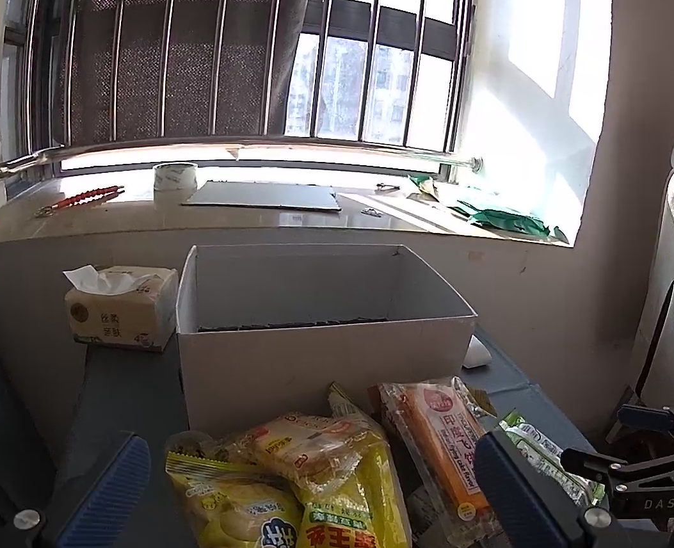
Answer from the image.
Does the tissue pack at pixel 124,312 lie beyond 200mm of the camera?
yep
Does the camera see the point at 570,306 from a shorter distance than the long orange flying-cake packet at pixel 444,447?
nope
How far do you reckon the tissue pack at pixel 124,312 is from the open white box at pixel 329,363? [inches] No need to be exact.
approximately 10in
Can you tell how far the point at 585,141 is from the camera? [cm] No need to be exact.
approximately 70cm
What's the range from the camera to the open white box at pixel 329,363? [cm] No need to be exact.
approximately 34cm
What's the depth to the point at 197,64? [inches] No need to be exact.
approximately 32in
